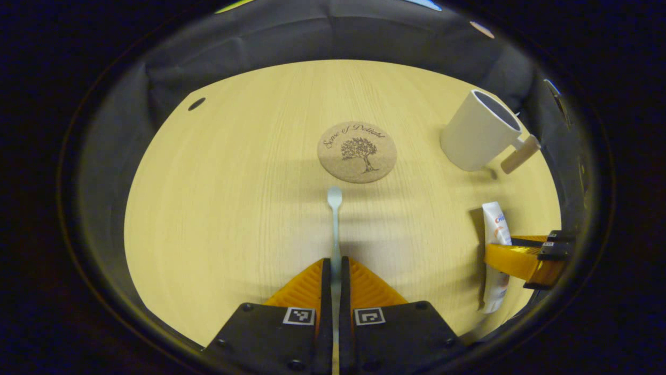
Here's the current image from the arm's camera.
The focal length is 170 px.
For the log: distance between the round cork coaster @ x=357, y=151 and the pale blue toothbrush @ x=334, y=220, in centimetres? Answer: 9.2
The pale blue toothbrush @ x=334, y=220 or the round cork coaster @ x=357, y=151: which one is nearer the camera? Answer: pale blue toothbrush
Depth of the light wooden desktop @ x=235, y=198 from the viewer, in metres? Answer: 0.180
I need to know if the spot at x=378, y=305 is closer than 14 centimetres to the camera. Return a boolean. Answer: True
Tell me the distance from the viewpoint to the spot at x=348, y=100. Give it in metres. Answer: 0.238
